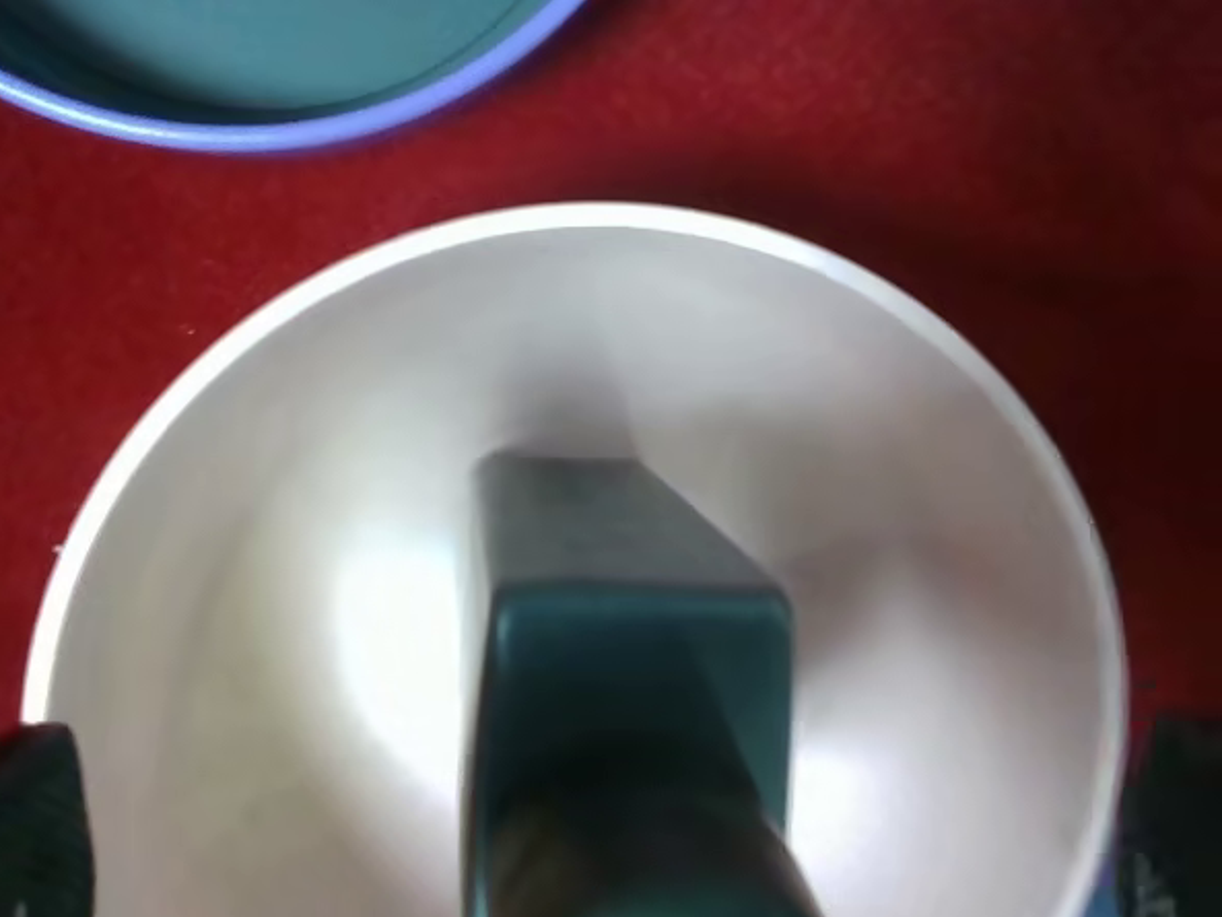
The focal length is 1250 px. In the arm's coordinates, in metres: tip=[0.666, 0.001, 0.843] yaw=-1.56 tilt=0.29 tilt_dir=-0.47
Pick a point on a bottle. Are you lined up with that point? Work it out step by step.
Bottle: at (625, 699)
Where the gripper would land: (608, 801)
Error right in the image ≈ 0.004 m
Error up in the image ≈ 0.006 m
Image right, in the arm's axes = (cos(yaw), sin(yaw)) = (cos(-1.56), sin(-1.56)) = (0.011, -1.000)
Image up, in the arm's axes = (-sin(yaw), cos(yaw)) = (1.000, 0.011)
Move = error right · image right + error up · image up = 0.004 · (0.011, -1.000) + 0.006 · (1.000, 0.011) = (0.006, -0.004) m
New position = tip + move = (0.666, 0.001) + (0.006, -0.004) = (0.672, -0.003) m
Distance to move = √(0.006² + (-0.004)²) = 0.007 m
Lined up (within 0.02 m)? 0.007 < 0.02, so yes
